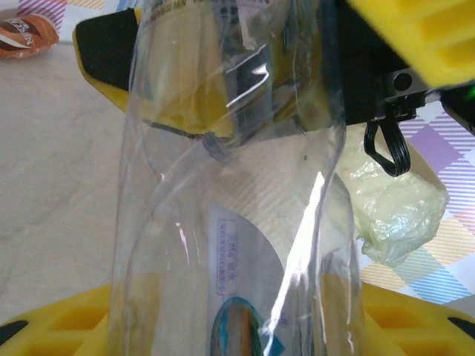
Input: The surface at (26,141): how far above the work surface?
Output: 0.000 metres
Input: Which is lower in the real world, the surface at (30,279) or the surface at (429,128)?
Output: The surface at (30,279)
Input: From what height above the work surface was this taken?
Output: 0.349 metres
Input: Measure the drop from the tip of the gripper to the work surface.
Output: 0.278 metres
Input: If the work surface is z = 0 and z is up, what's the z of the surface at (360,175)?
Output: 0.263 metres
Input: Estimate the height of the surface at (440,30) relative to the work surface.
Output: 0.360 metres
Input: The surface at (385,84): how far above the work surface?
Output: 0.346 metres
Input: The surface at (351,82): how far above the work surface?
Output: 0.340 metres
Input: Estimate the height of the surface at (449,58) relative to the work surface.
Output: 0.358 metres
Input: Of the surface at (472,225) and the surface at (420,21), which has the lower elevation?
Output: The surface at (472,225)
